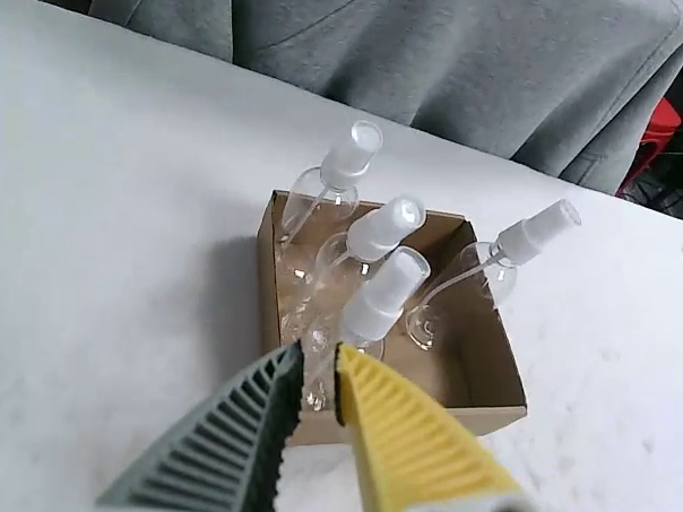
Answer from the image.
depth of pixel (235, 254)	367 millimeters
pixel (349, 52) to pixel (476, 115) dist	145 millimeters
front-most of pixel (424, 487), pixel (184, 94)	pixel (424, 487)
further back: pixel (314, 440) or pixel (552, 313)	pixel (552, 313)
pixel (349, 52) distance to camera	476 millimeters
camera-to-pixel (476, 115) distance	519 millimeters
